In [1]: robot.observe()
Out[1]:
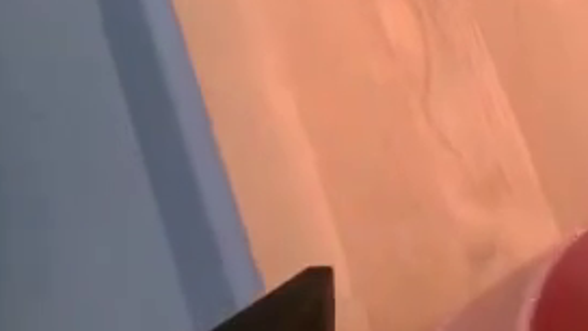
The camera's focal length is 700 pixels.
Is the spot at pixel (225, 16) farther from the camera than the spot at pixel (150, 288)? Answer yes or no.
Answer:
Yes.
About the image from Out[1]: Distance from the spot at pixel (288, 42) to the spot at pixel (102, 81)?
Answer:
That's roughly 2.8 in.
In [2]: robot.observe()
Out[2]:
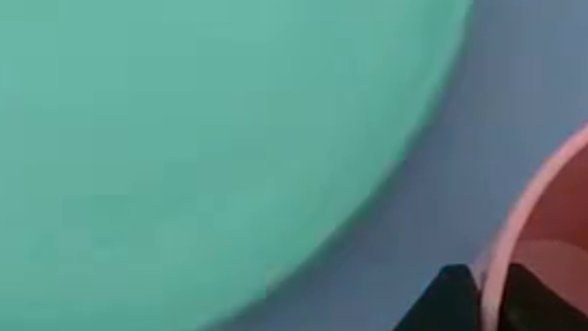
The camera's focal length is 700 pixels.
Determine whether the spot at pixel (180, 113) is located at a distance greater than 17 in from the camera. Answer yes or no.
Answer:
No.
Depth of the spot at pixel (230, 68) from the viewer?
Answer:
8.1 in or so.
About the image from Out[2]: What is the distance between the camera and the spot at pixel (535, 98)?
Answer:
I'd say 7.7 in.
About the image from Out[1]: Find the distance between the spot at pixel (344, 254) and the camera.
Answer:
About 10.0 in.
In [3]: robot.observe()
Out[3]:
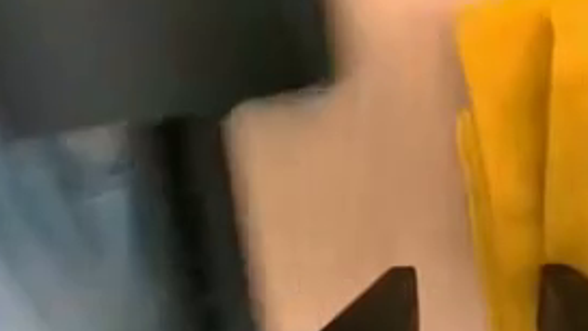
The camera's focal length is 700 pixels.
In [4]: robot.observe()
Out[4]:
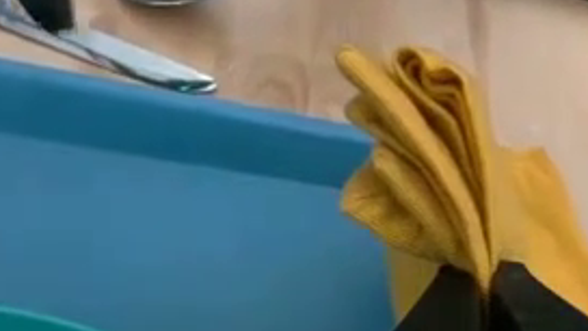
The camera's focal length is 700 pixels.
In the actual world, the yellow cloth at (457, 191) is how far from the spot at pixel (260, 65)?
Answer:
Straight line: 10.1 in.
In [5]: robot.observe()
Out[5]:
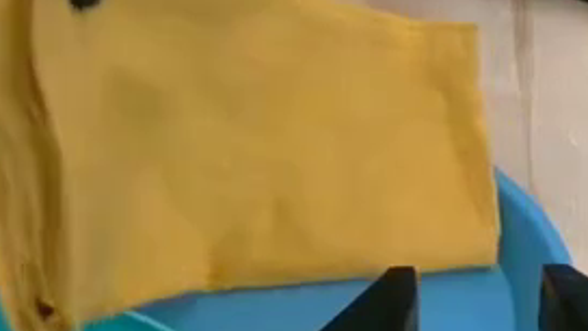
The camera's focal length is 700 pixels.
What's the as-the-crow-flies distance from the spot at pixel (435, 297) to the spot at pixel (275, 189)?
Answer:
Roughly 3.1 in in a straight line.
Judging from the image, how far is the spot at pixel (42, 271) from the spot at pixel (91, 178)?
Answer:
It comes to 1.2 in.
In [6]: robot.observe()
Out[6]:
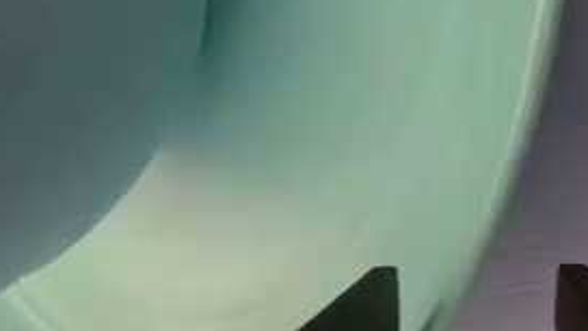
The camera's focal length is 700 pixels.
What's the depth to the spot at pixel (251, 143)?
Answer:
I'd say 6.6 in.
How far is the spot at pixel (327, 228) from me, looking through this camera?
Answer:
Somewhere near 6.2 in.
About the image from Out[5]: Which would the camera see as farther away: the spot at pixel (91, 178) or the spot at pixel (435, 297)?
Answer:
The spot at pixel (435, 297) is the farther one.
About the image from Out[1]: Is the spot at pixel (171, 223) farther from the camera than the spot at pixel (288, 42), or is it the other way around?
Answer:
The farther one is the spot at pixel (288, 42).
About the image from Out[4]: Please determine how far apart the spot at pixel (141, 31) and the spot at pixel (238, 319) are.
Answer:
6.2 in or so.
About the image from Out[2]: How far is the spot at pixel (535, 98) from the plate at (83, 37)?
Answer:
The distance is about 5.3 in.
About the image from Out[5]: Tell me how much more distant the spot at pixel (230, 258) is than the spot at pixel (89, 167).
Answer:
Estimated 2.9 in.
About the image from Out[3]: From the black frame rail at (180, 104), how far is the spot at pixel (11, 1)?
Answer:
Roughly 1.3 in in a straight line.
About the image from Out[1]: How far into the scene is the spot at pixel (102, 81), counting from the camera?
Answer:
That's 9.9 in.
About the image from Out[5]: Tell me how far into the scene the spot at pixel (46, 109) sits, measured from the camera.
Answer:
Approximately 6.7 in.
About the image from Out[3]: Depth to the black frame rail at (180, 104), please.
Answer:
Approximately 4.7 in.
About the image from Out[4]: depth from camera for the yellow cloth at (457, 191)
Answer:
It's 4.0 in away.
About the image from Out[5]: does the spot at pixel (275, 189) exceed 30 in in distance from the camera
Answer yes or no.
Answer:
No.
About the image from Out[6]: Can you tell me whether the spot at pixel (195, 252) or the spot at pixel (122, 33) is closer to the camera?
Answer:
That's the spot at pixel (122, 33).
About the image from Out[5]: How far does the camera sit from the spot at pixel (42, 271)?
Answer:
The camera is 6.7 in from the spot at pixel (42, 271).
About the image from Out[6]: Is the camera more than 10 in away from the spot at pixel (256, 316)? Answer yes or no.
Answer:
No.
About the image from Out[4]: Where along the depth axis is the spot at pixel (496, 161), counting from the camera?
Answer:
Depth: 4.3 in.
